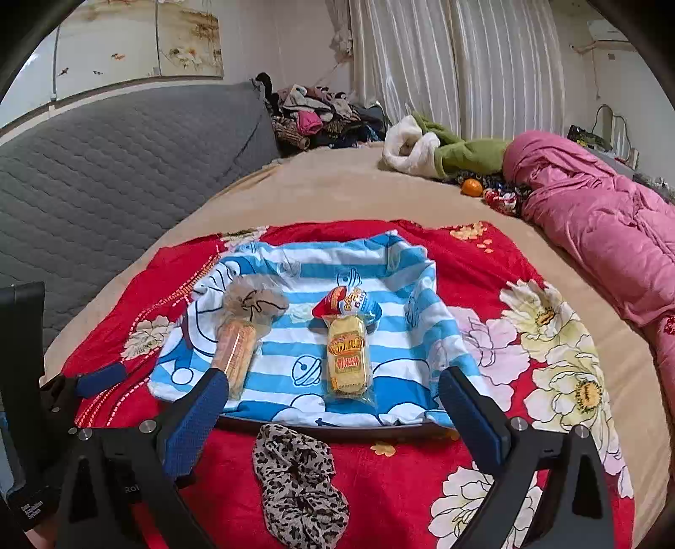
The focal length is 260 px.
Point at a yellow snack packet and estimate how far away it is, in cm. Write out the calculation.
Location: (347, 359)
Opposite edges: (326, 357), (368, 357)
Size in pixels = 368 − 326 = 42 px
Real size ≈ 4.1 cm
Distance = focal length × real size ÷ size in pixels = 260 × 4.1 ÷ 42 = 25.4 cm
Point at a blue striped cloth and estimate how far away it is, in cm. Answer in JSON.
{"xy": [405, 351], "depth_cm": 27.6}
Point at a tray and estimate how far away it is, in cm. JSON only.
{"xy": [336, 428], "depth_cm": 19.2}
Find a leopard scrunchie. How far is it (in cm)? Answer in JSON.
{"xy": [298, 482], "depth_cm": 16.3}
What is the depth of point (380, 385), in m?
0.25
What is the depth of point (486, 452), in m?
0.06
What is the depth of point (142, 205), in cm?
63.8
